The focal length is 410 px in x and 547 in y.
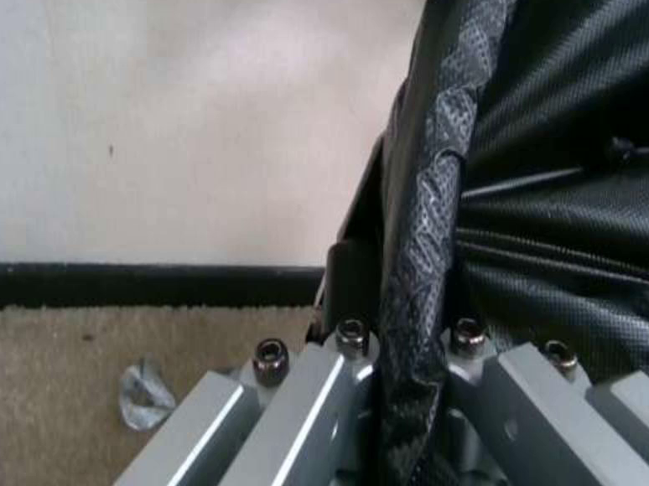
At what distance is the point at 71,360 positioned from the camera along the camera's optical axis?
1.423ft

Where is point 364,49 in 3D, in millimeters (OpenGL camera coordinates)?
(37, 129, -360)

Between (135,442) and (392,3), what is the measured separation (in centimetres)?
38.9

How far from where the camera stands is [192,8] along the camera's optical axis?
31.4cm

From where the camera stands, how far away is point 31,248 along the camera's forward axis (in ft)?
1.361

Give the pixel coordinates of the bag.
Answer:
(414,260)

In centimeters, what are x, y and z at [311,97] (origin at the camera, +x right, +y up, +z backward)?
(-1.1, 10.1, -37.9)

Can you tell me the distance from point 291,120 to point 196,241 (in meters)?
0.152

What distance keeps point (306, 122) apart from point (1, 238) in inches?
11.82

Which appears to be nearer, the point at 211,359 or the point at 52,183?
the point at 52,183

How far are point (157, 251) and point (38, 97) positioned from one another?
0.158 meters

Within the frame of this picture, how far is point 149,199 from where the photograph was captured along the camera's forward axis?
410mm

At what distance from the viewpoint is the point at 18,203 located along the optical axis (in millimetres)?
384

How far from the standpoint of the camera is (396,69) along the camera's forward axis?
14.86 inches

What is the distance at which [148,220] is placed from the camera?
0.424 meters

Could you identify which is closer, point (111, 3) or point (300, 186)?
point (111, 3)

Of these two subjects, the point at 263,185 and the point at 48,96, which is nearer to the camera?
the point at 48,96

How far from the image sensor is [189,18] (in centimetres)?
31.8
